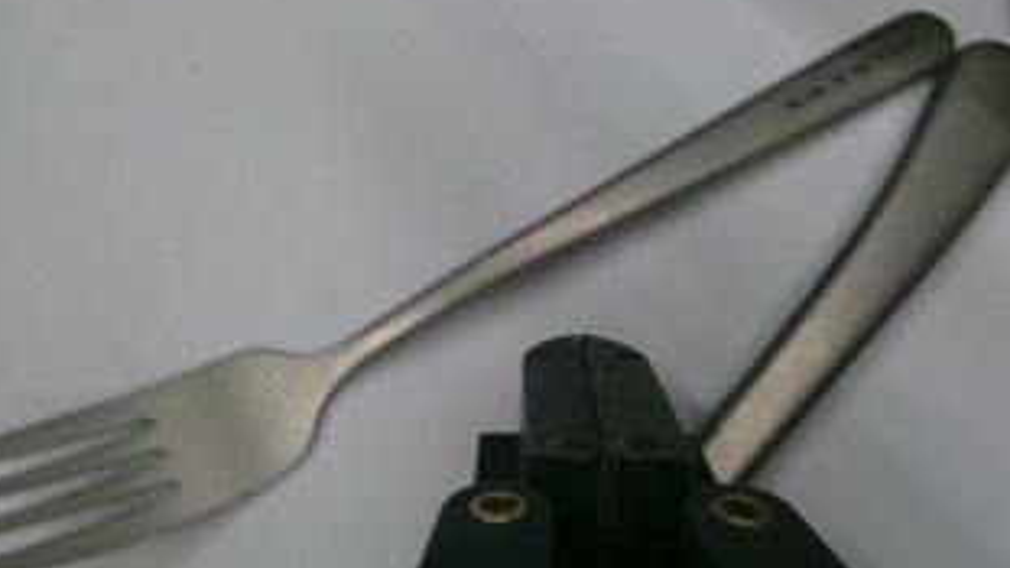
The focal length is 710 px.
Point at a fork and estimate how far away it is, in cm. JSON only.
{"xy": [199, 439], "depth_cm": 11.4}
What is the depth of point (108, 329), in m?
0.12
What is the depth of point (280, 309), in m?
0.12
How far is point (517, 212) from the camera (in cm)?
12.5
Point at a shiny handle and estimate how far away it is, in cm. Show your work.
Position in the image: (881, 60)
Edges: (383, 316), (947, 28)
Size in the image = √((947 - 383)² + (316 - 28)²) = 633 px
Physical size ≈ 11.7 cm
Distance = focal length × physical size / size in the image = 710 × 11.7 / 633 = 13.1 cm
